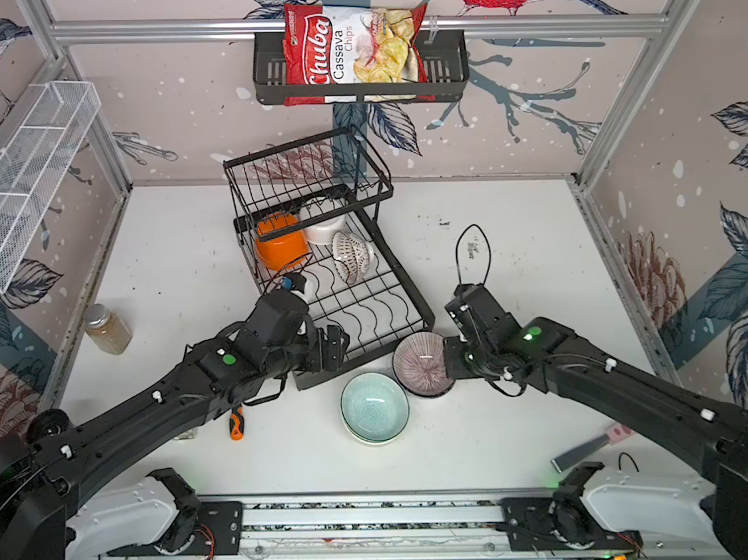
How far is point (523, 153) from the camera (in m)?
1.220
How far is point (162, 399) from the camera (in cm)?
51.3
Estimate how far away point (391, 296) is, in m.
0.996
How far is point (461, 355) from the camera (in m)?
0.758
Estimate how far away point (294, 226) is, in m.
0.831
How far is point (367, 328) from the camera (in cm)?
96.2
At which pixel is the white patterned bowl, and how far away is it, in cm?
(354, 255), 95.2 cm
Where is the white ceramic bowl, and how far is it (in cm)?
(326, 231), 104.9 cm
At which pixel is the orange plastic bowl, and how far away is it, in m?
(281, 242), 0.993 m
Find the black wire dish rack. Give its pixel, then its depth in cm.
(304, 221), 82.5 cm
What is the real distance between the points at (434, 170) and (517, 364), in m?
0.736
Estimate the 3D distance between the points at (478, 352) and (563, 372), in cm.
15.4
